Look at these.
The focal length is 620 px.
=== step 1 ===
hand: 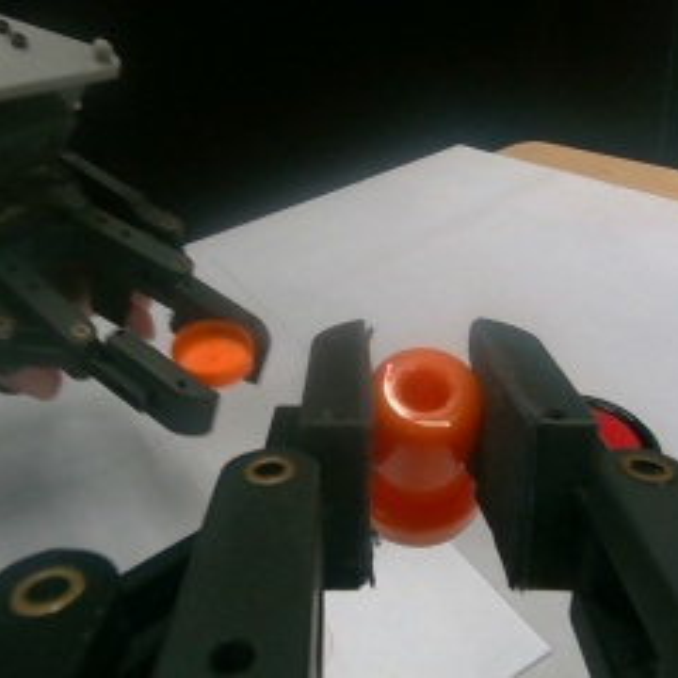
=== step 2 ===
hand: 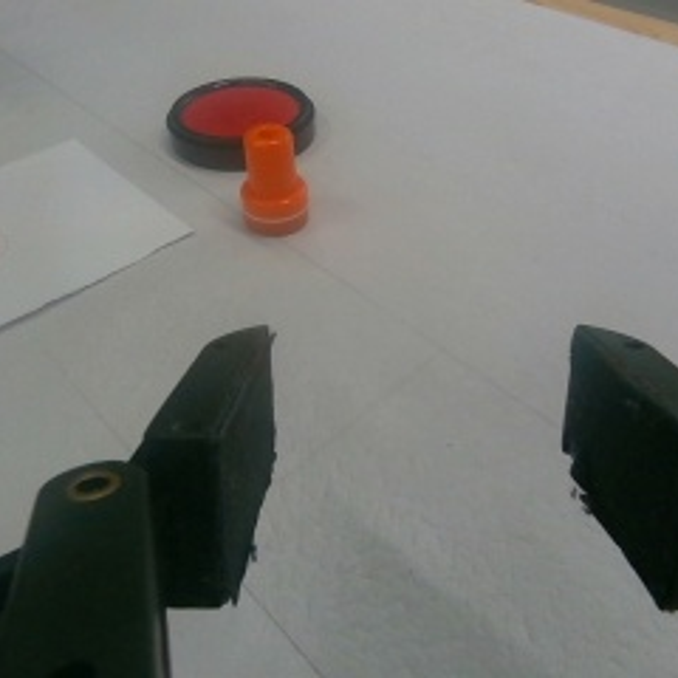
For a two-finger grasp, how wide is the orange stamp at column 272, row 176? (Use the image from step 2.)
2.2cm
